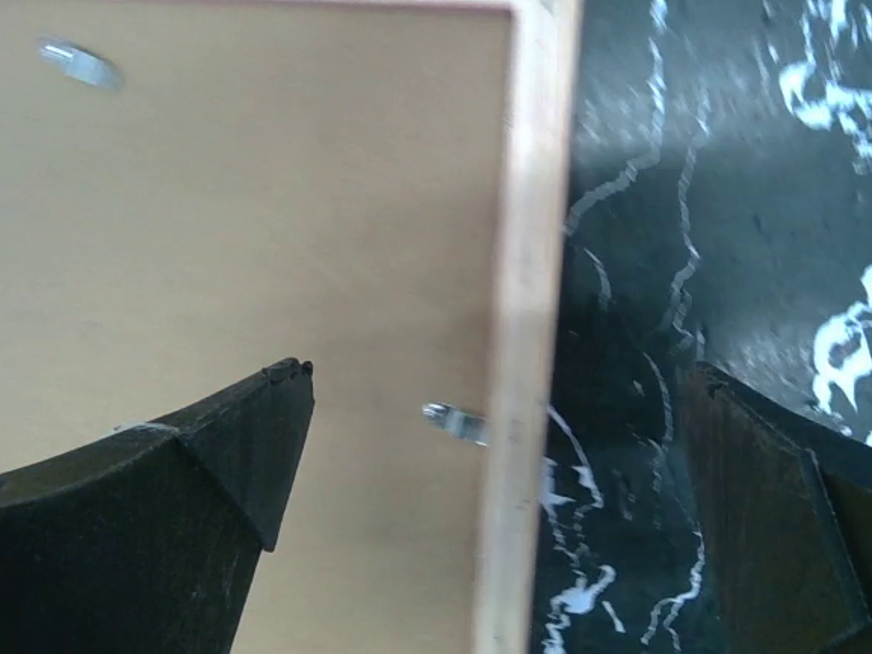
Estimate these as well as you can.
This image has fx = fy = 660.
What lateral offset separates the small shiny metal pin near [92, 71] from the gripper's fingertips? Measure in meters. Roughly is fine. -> 0.12 m left
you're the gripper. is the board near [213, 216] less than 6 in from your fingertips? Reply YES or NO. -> YES
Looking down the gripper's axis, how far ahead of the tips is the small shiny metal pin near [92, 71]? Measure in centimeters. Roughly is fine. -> 9 cm
